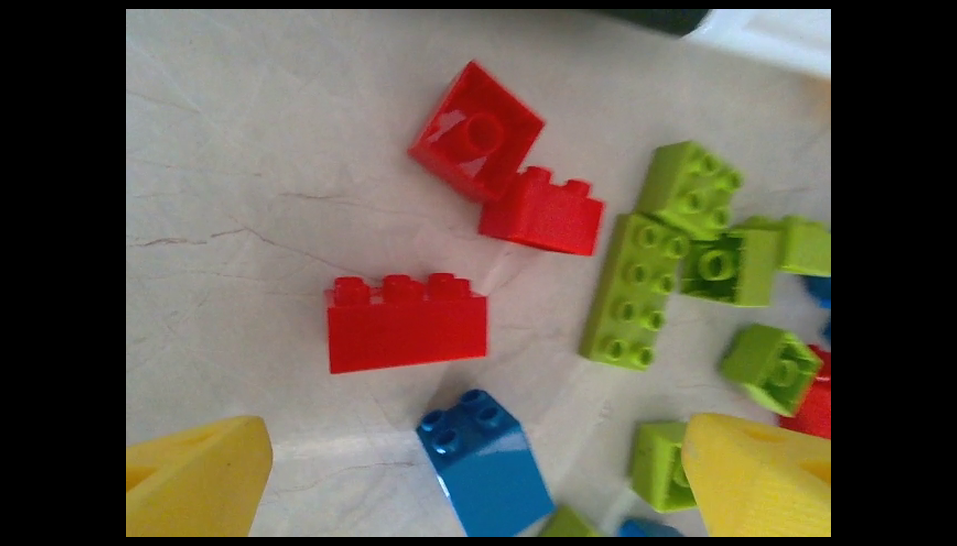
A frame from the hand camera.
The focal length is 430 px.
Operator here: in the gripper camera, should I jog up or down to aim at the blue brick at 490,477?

Down

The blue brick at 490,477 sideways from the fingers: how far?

0.005 metres to the right

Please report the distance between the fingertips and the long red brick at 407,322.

Approx. 0.043 metres

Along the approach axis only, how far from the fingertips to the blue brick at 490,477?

Approx. 0.029 metres

